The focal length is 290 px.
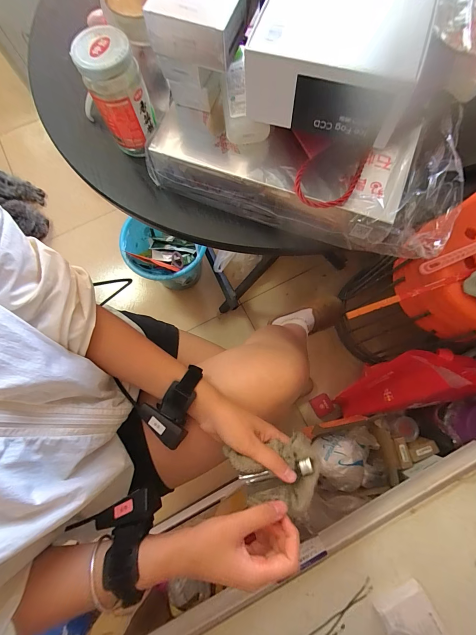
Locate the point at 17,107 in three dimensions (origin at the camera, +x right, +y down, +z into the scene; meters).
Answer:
(-0.871, -0.832, 1.157)

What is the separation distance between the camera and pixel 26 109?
3.817 feet

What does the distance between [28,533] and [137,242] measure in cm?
85.6

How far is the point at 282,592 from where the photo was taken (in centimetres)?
44.9

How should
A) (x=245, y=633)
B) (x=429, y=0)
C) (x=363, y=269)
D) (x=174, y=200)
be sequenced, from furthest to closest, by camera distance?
(x=363, y=269)
(x=245, y=633)
(x=174, y=200)
(x=429, y=0)

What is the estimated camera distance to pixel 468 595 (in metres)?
0.444

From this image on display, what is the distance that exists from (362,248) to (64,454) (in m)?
0.402

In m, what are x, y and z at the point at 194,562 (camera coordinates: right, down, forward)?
(-0.044, 0.246, 0.294)

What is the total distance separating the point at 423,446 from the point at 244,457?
2.027 feet

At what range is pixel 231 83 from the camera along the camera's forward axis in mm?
316

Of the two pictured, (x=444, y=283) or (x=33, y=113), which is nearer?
(x=444, y=283)

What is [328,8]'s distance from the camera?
292 millimetres

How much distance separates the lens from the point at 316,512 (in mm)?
699

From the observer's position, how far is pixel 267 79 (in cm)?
24.8

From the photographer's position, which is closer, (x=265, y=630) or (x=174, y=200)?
(x=174, y=200)

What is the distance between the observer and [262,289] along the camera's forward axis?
110.7 cm

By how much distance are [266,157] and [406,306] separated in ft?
1.580

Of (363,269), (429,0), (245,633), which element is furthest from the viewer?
(363,269)

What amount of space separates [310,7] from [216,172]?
7.31 inches

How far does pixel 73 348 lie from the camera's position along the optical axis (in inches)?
13.64

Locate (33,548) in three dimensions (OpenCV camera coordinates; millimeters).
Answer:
(-207, 234, 296)

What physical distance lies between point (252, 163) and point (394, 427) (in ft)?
2.592
